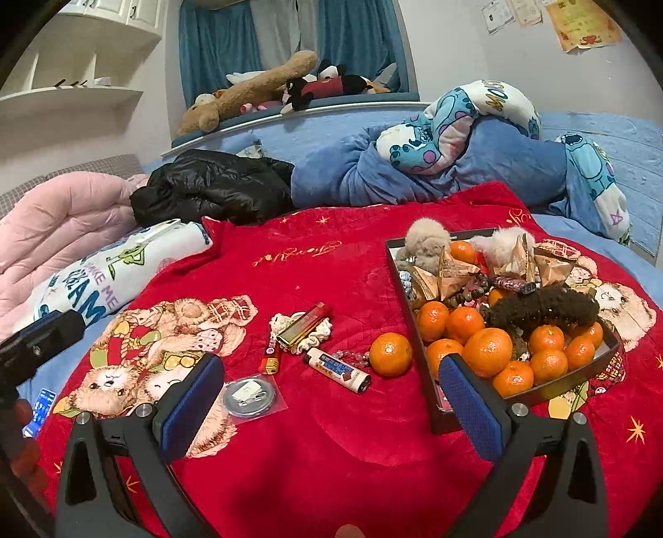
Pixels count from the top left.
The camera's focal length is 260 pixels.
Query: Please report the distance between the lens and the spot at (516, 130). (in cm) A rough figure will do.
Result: 49 cm
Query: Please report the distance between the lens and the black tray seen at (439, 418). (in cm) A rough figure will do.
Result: 15 cm
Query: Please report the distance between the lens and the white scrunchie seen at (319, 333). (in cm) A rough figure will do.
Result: 28 cm
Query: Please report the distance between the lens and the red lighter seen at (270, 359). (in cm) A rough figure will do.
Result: 26 cm
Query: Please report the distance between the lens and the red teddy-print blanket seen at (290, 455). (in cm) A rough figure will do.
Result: 16 cm
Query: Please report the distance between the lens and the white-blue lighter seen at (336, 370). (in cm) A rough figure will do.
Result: 22 cm
